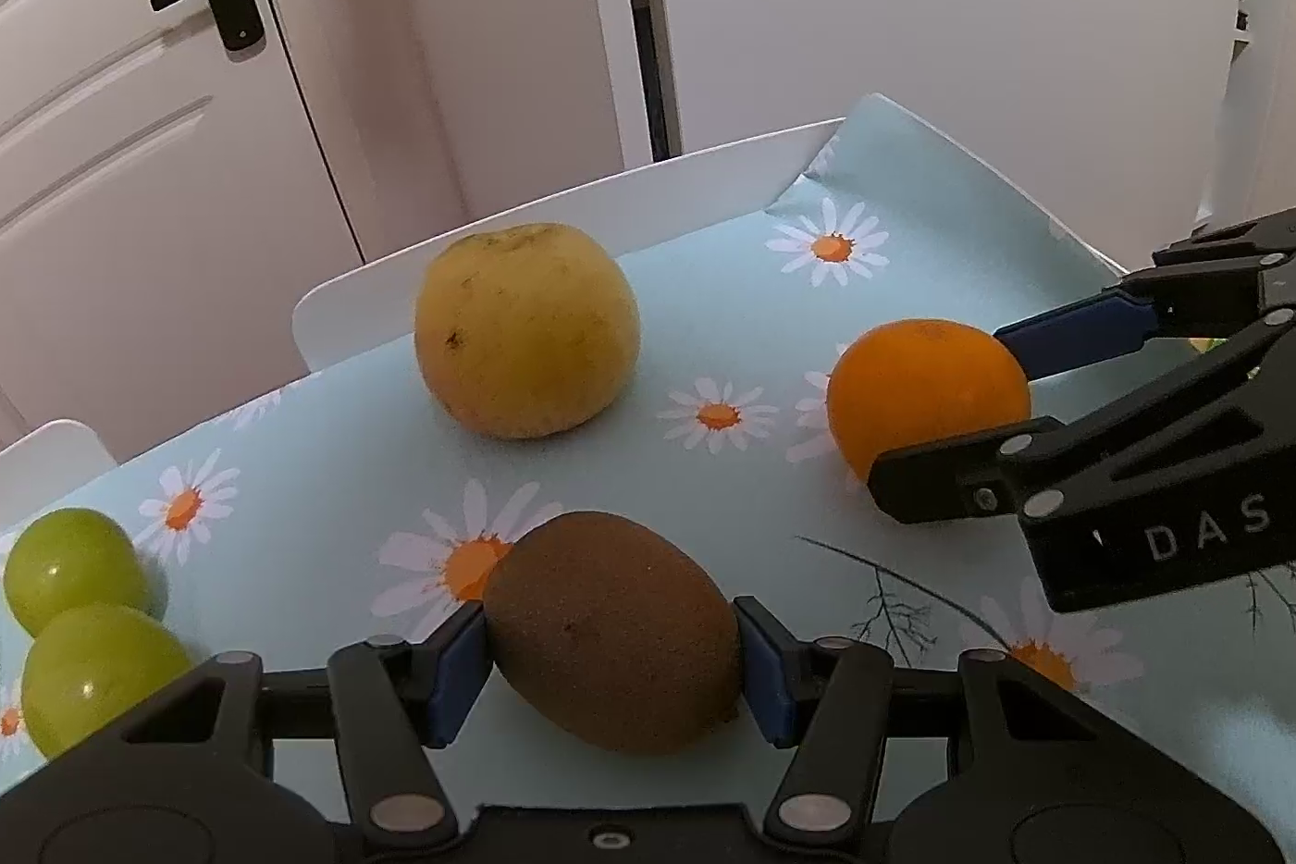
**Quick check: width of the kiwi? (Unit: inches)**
2

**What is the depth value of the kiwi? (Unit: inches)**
5

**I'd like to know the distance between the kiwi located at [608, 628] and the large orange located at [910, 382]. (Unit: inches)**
4

